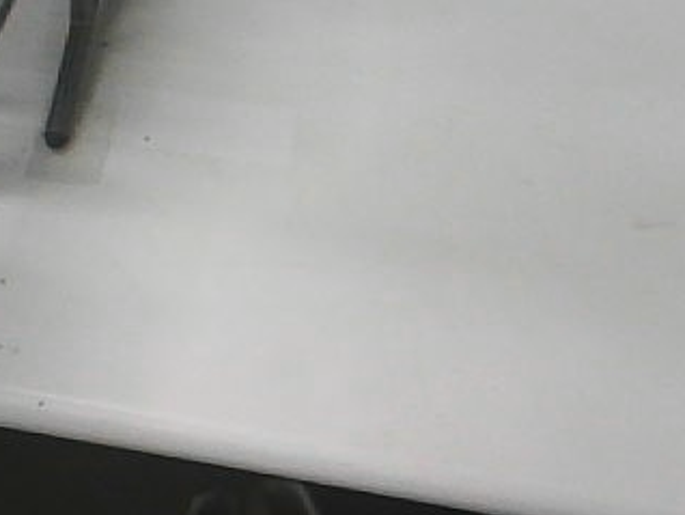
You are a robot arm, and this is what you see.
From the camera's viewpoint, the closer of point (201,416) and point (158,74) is point (201,416).
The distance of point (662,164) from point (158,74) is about 21.6 cm.
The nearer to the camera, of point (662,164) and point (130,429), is point (130,429).
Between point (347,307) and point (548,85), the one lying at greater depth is point (548,85).
